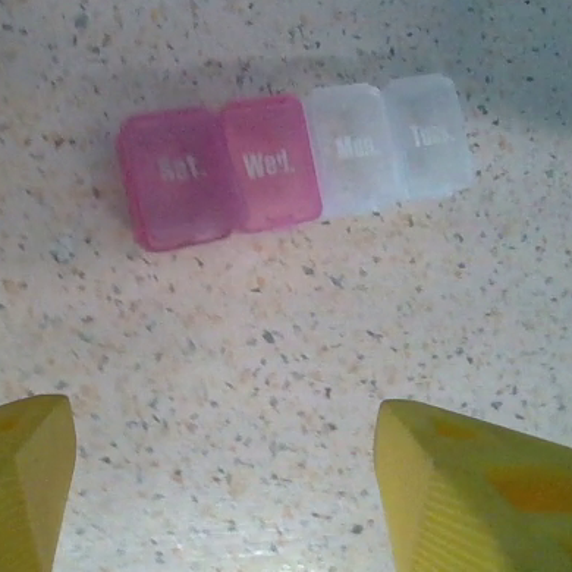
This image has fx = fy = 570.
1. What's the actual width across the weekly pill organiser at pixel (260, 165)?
4 cm
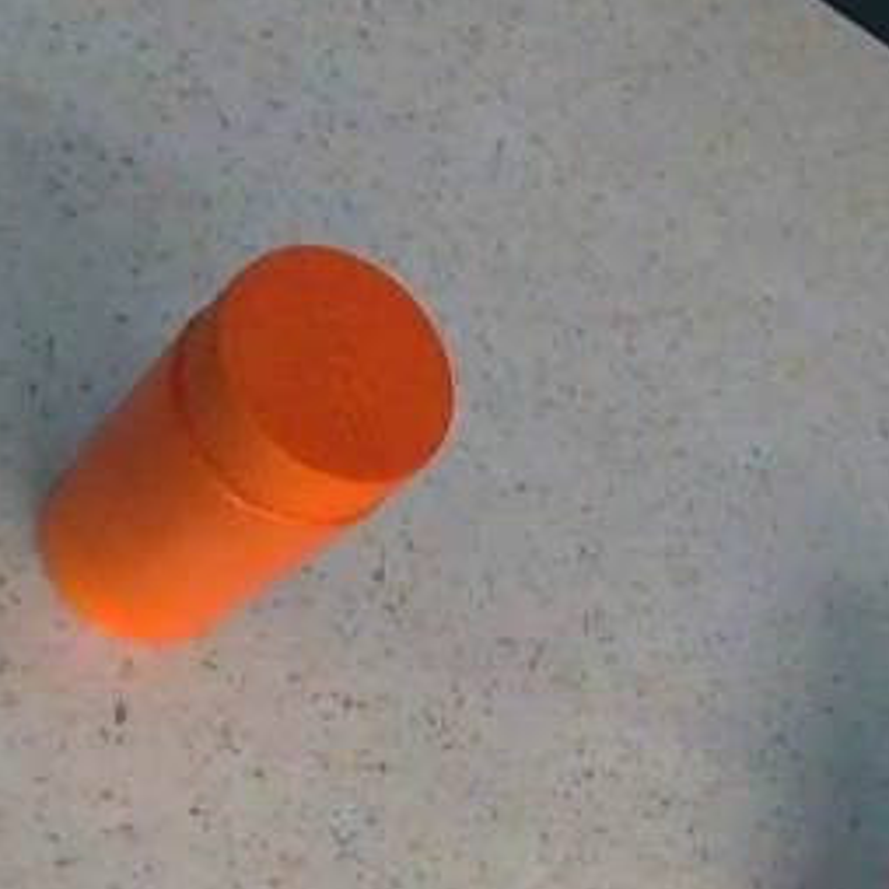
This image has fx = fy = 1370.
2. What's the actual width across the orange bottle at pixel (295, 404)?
5 cm
